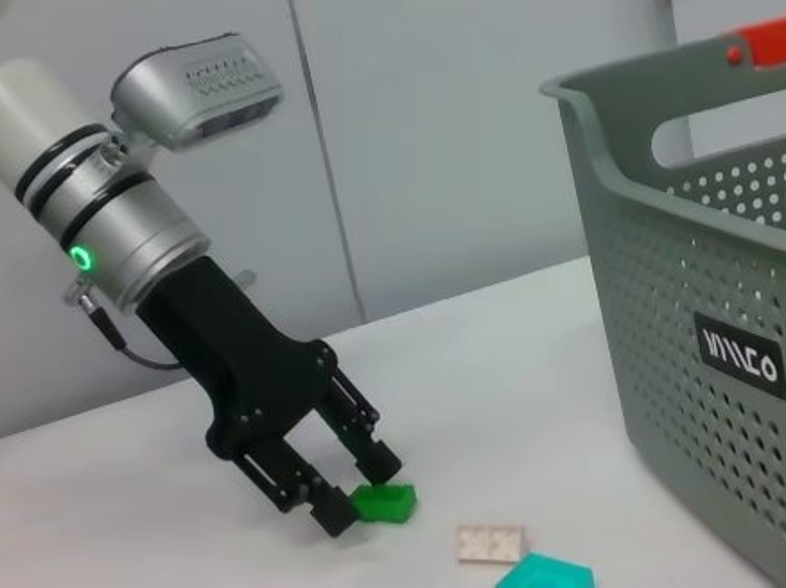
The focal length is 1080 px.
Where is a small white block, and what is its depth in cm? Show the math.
Location: (485, 544)
Endpoints: (460, 544), (524, 544)
Size in the image = 524 - 460 = 64 px
Actual size ≈ 3.2 cm
Depth = focal length * actual size / size in the image = 1080 * 3.2 / 64 = 54.0 cm
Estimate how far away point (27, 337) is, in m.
0.81
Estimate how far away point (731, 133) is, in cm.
88.2
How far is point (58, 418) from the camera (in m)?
0.82
